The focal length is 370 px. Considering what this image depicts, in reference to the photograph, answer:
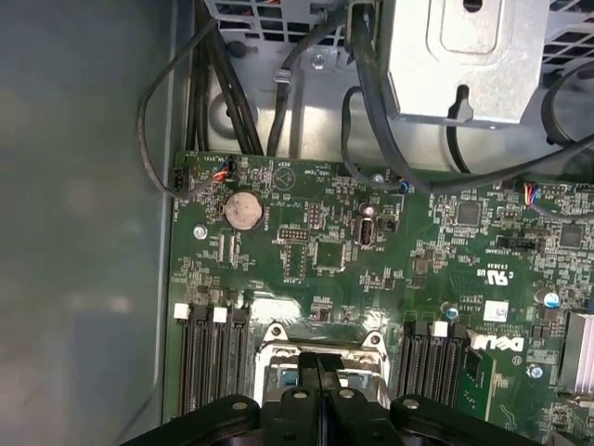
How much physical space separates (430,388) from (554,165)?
14.8 cm

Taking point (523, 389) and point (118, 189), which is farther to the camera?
point (523, 389)

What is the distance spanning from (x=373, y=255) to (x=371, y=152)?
59mm

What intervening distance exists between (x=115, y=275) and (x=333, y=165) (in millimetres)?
122

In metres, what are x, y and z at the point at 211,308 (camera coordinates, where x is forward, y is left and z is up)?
(0.203, 0.047, -0.044)

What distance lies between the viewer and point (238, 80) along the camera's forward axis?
20.8 cm

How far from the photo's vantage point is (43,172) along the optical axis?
104 millimetres

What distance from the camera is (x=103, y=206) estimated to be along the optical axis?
0.14 meters

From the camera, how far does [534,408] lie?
21.4 centimetres

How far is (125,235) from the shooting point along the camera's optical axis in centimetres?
15.9

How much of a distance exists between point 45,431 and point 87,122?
0.10 metres

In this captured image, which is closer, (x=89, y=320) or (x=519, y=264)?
(x=89, y=320)

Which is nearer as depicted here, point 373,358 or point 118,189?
point 118,189

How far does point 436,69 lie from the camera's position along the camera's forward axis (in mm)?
118

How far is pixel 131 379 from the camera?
178 millimetres

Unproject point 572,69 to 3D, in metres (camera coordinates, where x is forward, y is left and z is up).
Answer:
(0.206, -0.156, 0.090)

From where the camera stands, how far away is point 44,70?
101mm

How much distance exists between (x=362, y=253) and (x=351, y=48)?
110 millimetres

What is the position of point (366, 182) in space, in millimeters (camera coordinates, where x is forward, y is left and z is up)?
(202, -39, 25)

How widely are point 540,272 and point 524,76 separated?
13.3cm

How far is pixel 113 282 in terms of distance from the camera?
152 mm
